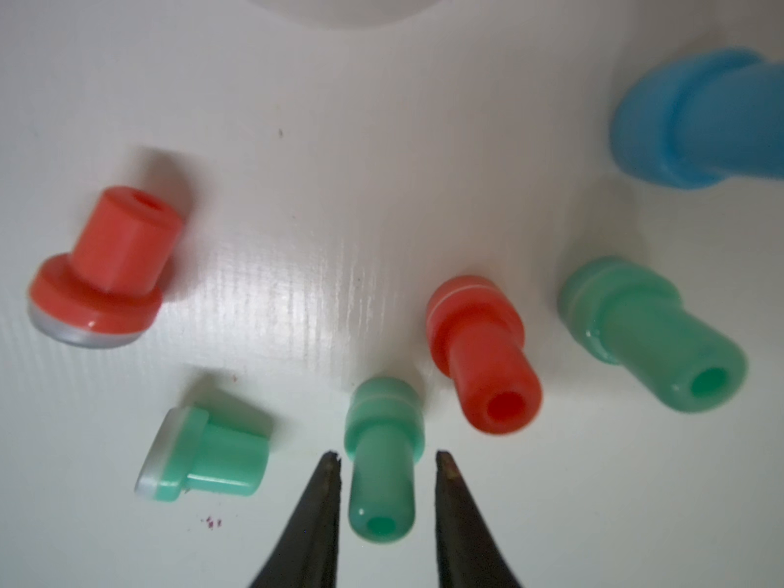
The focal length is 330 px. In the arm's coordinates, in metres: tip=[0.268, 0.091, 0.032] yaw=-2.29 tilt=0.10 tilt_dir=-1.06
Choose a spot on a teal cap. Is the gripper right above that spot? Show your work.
Teal cap: at (202, 456)
Spot straight below the gripper: (390, 475)
Error right in the image: about -0.059 m
Error up in the image: about -0.002 m
Image right, in the arm's axes = (cos(yaw), sin(yaw)) = (cos(-2.29), sin(-2.29)) = (-0.659, -0.752)
Image up, in the arm's axes = (-sin(yaw), cos(yaw)) = (0.752, -0.659)
Move = error right * image right + error up * image up = -0.059 * (-0.659, -0.752) + (-0.002) * (0.752, -0.659) = (0.037, 0.046) m
Target = tip + move = (0.268, 0.091) + (0.037, 0.046) = (0.305, 0.137) m
Distance to move = sqrt(0.037^2 + 0.046^2) = 0.059 m
Lined up (within 0.02 m)? 0.059 >= 0.02, so no
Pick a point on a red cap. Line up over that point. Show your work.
Red cap: at (473, 321)
Spot straight below the gripper: (390, 475)
Error right in the image: about 0.021 m
Error up in the image: about 0.044 m
Image right, in the arm's axes = (cos(yaw), sin(yaw)) = (cos(-2.29), sin(-2.29)) = (-0.659, -0.752)
Image up, in the arm's axes = (-sin(yaw), cos(yaw)) = (0.752, -0.659)
Move = error right * image right + error up * image up = 0.021 * (-0.659, -0.752) + 0.044 * (0.752, -0.659) = (0.019, -0.045) m
Target = tip + move = (0.268, 0.091) + (0.019, -0.045) = (0.287, 0.046) m
Distance to move = sqrt(0.019^2 + (-0.045)^2) = 0.049 m
Lined up already (within 0.02 m)? 0.049 >= 0.02, so no
